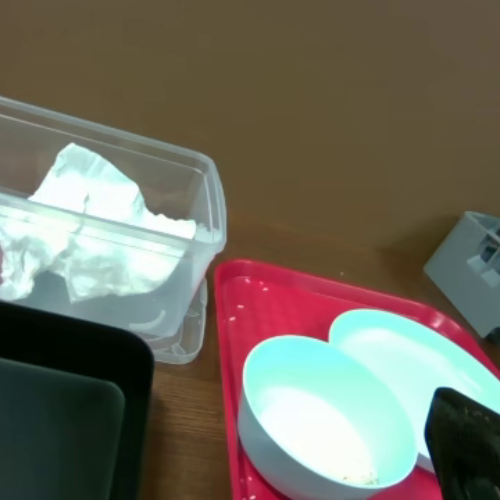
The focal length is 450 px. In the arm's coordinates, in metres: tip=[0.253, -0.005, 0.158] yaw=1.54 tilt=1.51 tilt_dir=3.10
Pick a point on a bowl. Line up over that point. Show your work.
Bowl: pixel (327, 432)
Where the gripper would land: below the image
Gap right in the image: about 0.141 m
Gap up in the image: about 0.153 m
Image right, in the arm's axes = (cos(yaw), sin(yaw)) = (cos(1.54), sin(1.54)) = (0.031, 1.000)
Image up, in the arm's axes = (-sin(yaw), cos(yaw)) = (-1.000, 0.031)
Move = gap right * image right + gap up * image up = 0.141 * (0.031, 1.000) + 0.153 * (-1.000, 0.031) = (-0.149, 0.146) m
New position = tip + move = (0.253, -0.005) + (-0.149, 0.146) = (0.104, 0.141) m
Distance to move = sqrt((-0.149)^2 + 0.146^2) = 0.209 m
Already lined up (within 0.02 m)? 0.209 >= 0.02, so no
